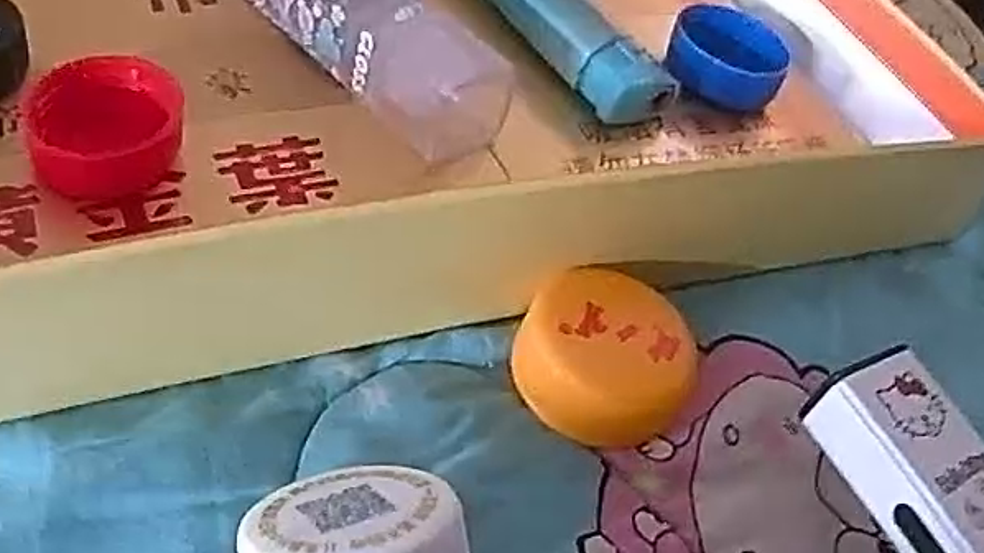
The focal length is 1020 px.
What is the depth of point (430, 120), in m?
0.192
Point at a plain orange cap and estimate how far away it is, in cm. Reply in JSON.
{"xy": [601, 353], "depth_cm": 16.1}
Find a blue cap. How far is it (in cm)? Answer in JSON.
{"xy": [726, 56], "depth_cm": 24.0}
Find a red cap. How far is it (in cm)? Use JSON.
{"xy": [104, 122], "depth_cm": 18.6}
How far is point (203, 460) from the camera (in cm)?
15.1
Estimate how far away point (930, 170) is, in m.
0.188
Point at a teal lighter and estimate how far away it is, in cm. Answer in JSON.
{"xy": [548, 33], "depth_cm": 21.9}
